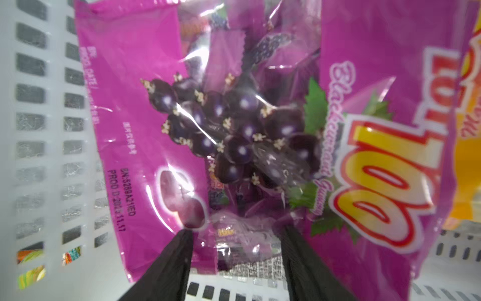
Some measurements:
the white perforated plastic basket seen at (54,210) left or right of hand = left
